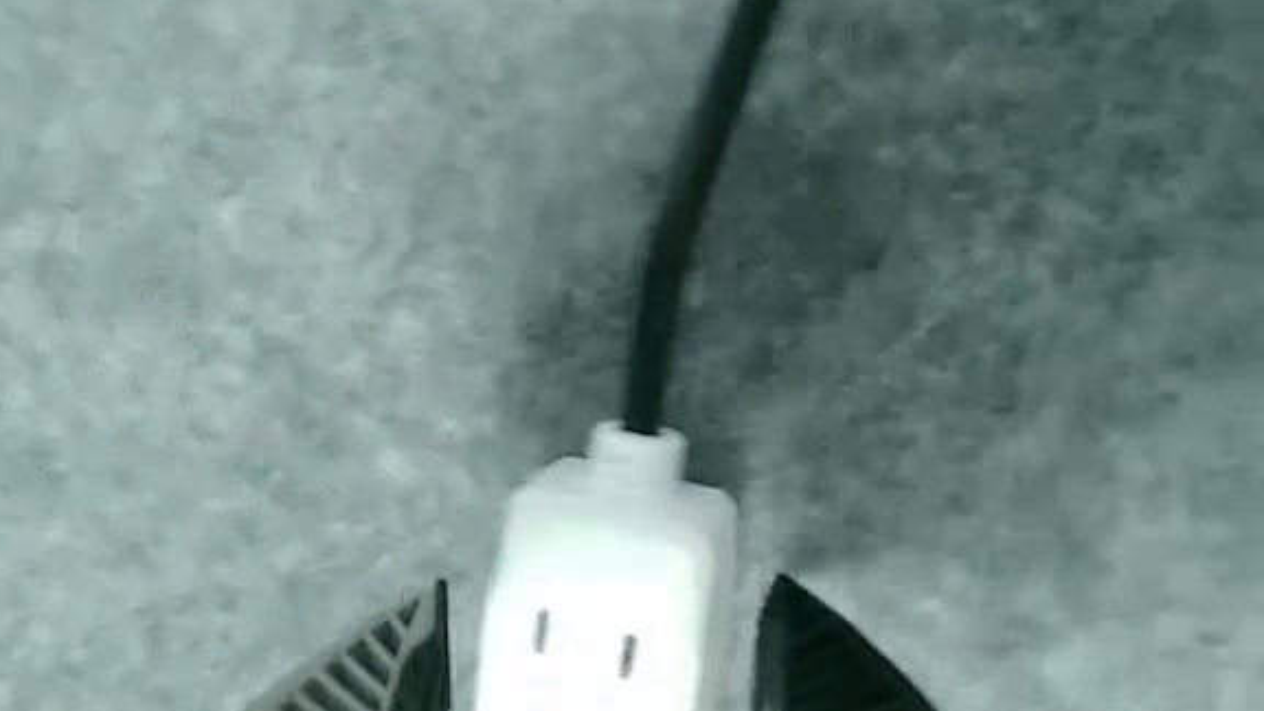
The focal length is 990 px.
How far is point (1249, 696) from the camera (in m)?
0.12
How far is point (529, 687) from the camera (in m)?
0.14
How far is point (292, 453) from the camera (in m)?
0.16
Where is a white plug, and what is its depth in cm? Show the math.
Position in the image: (608, 608)
Endpoints: (485, 608), (716, 660)
Apparent size = √((716 - 485)² + (660 - 608)²) = 237 px
Real size ≈ 3.2 cm
Depth = focal length · real size / apparent size = 990 · 3.2 / 237 = 13.4 cm
